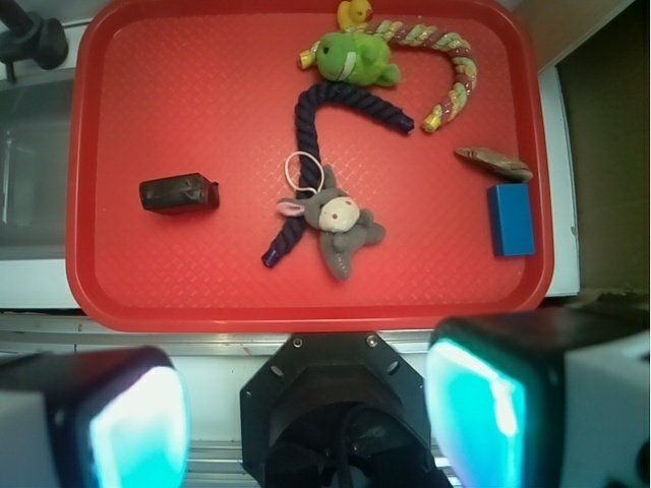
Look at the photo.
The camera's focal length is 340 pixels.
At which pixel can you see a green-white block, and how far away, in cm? I can't answer that: there isn't a green-white block in the photo.
Let me know the depth of the black block. [cm] Its depth is about 24.6 cm.
Locate the blue block and estimate the distance from the camera (cm). (511, 218), 27.9 cm
Judging from the image, how far is the surface at (333, 89) from the surface at (555, 181)? [cm] About 22.1 cm.
Point to the red tray, then give the depth in cm. (113, 295), 28.1 cm
What's the distance to the surface at (272, 138) from the camera position? [cm] Maybe 29.0 cm.
